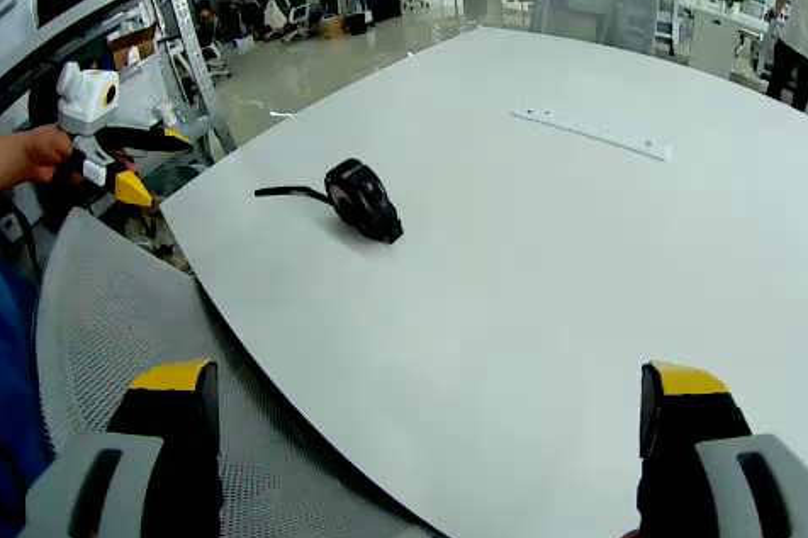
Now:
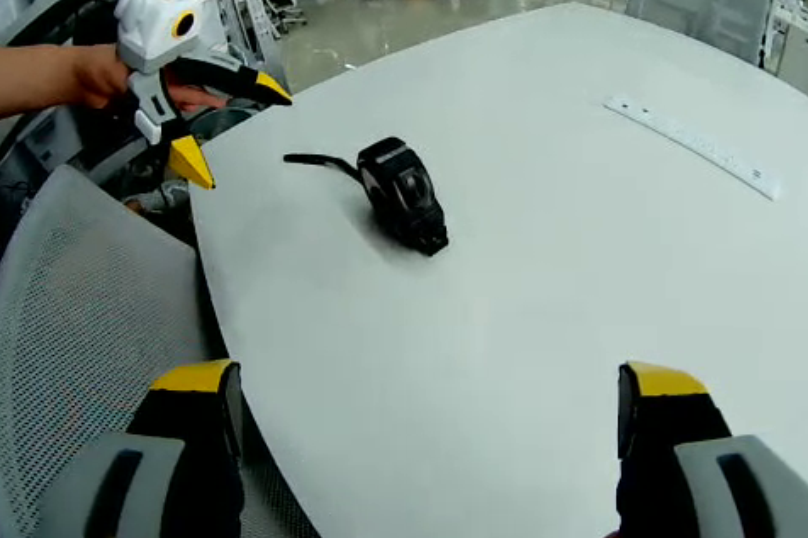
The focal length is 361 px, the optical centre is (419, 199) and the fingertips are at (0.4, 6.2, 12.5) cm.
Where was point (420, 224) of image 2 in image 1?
[379, 220]
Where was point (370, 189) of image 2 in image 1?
[338, 200]
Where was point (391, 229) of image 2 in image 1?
[358, 227]
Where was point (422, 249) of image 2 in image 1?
[384, 239]
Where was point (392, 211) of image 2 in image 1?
[358, 213]
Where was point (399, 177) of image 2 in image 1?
[361, 185]
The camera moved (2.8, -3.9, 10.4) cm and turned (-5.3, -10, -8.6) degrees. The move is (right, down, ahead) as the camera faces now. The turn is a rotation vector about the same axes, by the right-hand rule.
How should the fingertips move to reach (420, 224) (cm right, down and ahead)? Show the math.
In image 1: (379, 220)
Lens distortion: small
Without the rotation = (379, 220) rotated by (5.3, 10, 8.6) degrees = (442, 185)
Parallax in y = 185 - 224 = -39 px
Pixels from centre = 185 - 199 = -14 px
Depth = (focal length * move down - pixels from centre * move ahead) / parallax = (361 * (-3.9) - (-14) * 10.4) / (-39) = (-1407.9 - (-145.6)) / (-39) = -1262.3 / (-39) = 32.4 cm
Right of the camera = (x - centre x) * depth / focal length = (420 - 419) * 32.4 / 361 = 0.1 cm
Down from the camera = (y - centre y) * depth / focal length = (224 - 199) * 32.4 / 361 = 2.2 cm
Offset = (right, down, depth) - fingertips = (0.1, 2.2, 32.4) - (0.4, 6.2, 12.5) = (-0.3, -4.0, 19.9) cm
Between the fingers? no
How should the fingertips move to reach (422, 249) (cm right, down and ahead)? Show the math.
In image 1: (384, 239)
Lens distortion: small
Without the rotation = (384, 239) rotated by (5.3, 10, 8.6) degrees = (444, 205)
Parallax in y = 205 - 249 = -44 px
Pixels from centre = 205 - 199 = 6 px
Depth = (focal length * move down - pixels from centre * move ahead) / parallax = (361 * (-3.9) - 6 * 10.4) / (-44) = (-1407.9 - 62.4) / (-44) = -1470.3 / (-44) = 33.4 cm
Right of the camera = (x - centre x) * depth / focal length = (422 - 419) * 33.4 / 361 = 0.3 cm
Down from the camera = (y - centre y) * depth / focal length = (249 - 199) * 33.4 / 361 = 4.6 cm
Offset = (right, down, depth) - fingertips = (0.3, 4.6, 33.4) - (0.4, 6.2, 12.5) = (-0.1, -1.6, 20.9) cm
Between the fingers? no
